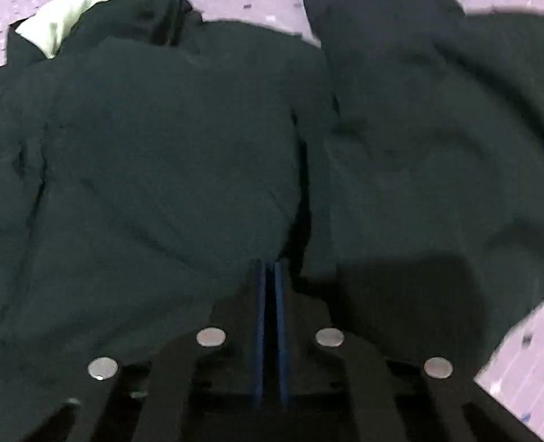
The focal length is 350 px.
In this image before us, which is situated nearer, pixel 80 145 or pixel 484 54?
pixel 484 54

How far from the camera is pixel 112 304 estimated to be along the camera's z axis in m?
0.129

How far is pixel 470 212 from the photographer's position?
0.427 ft

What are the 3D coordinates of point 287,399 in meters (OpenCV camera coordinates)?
(0.003, 0.037, 0.066)

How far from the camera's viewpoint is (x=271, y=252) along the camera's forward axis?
0.140 m

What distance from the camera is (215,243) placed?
13.8cm

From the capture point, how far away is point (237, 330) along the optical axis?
0.084 meters

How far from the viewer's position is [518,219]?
12.5cm

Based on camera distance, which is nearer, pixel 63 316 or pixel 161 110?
pixel 63 316

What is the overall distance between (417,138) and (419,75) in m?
0.030

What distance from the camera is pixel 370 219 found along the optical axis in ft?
0.456

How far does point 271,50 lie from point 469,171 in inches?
6.27

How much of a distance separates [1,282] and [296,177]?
15.4 centimetres

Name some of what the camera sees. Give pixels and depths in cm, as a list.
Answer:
- collar [68, 17]: 27.3 cm
- sleeve [466, 88]: 13.4 cm
- large black jacket [163, 146]: 14.7 cm

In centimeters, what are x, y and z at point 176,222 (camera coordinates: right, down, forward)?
(-3.8, 0.1, 13.9)

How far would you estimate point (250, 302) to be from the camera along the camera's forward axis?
0.095 metres

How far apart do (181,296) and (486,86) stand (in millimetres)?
161
